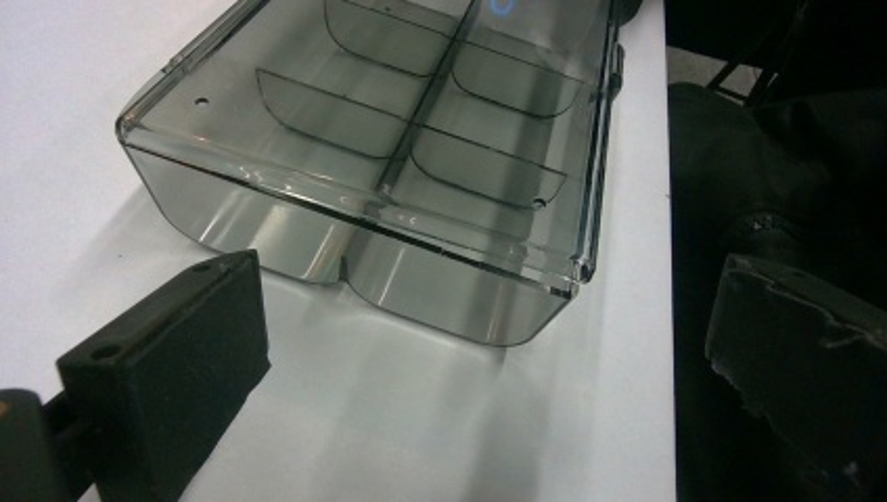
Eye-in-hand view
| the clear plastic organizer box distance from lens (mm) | 174 |
